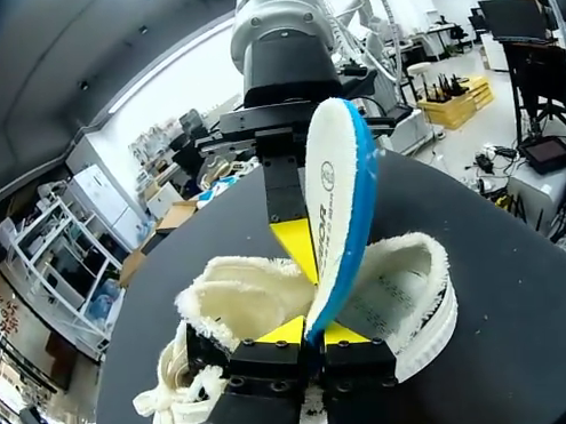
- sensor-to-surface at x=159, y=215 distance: 3.6 m.
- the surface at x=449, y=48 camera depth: 3.8 m.
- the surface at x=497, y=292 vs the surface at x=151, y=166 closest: The surface at x=497, y=292.
